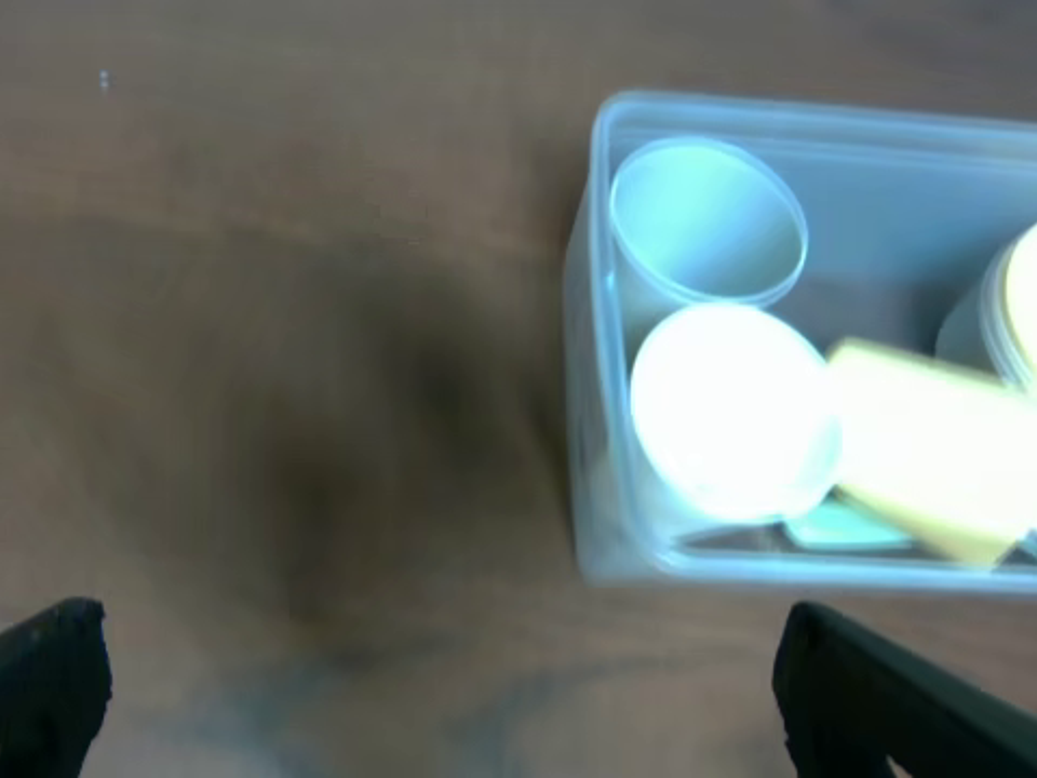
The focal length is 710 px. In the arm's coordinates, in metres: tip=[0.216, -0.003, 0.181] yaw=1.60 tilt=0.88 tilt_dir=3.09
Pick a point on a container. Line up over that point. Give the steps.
Container: pixel (919, 186)
Going straight down, the gripper lands at: (386, 679)
Gap right in the image: about 0.240 m
Gap up in the image: about 0.214 m
Image right, in the arm's axes = (cos(yaw), sin(yaw)) = (cos(1.60), sin(1.60)) = (-0.029, 1.000)
Image up, in the arm's axes = (-sin(yaw), cos(yaw)) = (-1.000, -0.029)
Move = gap right * image right + gap up * image up = 0.240 * (-0.029, 1.000) + 0.214 * (-1.000, -0.029) = (-0.221, 0.234) m
Target = tip + move = (0.216, -0.003) + (-0.221, 0.234) = (-0.005, 0.231) m
Distance to move = sqrt((-0.221)^2 + 0.234^2) = 0.322 m
Lined up to begin with (within 0.02 m)? 0.322 >= 0.02, so no
